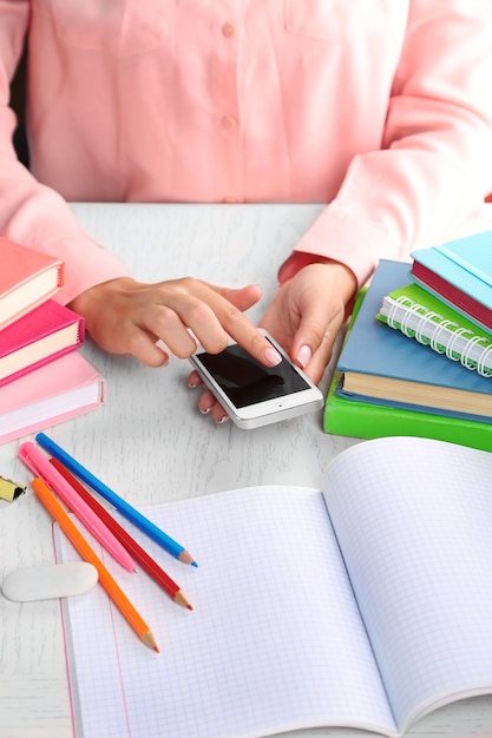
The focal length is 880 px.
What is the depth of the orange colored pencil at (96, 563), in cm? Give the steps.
Opposite edges: (33, 479), (157, 652)
Real size across the line of sight ≈ 15.3 cm
Apparent size = √((157 − 33)² + (652 − 479)²) = 213 px
Distance = focal length × real size ÷ apparent size = 880 × 15.3 ÷ 213 = 63.2 cm
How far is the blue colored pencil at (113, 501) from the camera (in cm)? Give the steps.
Opposite edges: (36, 435), (196, 567)
Real size across the line of sight ≈ 16.1 cm
Apparent size = √((196 − 36)² + (567 − 435)²) = 207 px
Distance = focal length × real size ÷ apparent size = 880 × 16.1 ÷ 207 = 68.4 cm
